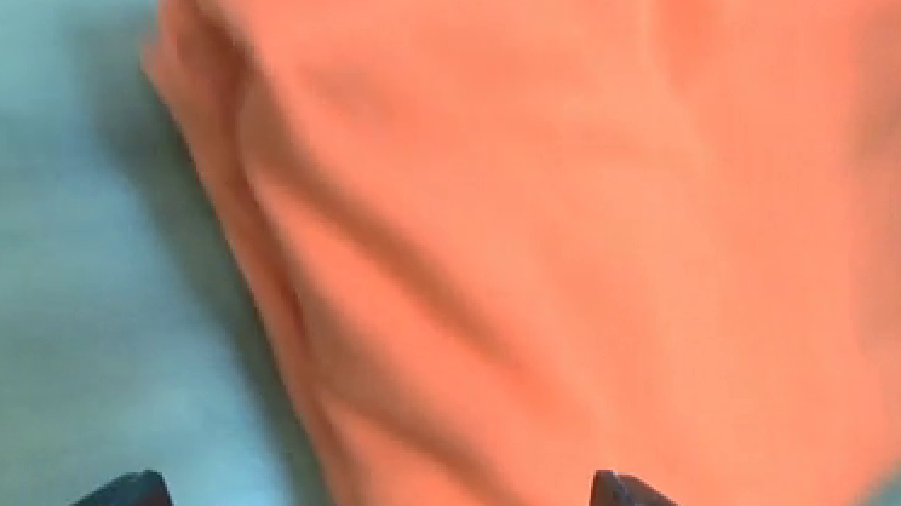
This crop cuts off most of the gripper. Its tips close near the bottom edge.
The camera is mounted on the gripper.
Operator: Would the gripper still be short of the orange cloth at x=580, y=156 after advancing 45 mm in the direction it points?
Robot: Yes.
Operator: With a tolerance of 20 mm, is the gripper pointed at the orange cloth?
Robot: No.
